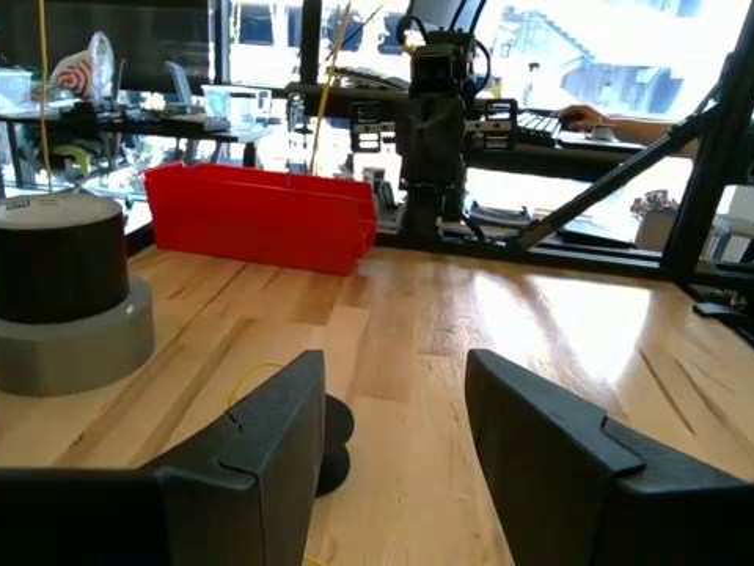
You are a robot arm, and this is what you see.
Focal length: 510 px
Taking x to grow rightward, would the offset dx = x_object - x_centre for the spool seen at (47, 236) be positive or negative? Negative.
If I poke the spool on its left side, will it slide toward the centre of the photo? Yes.
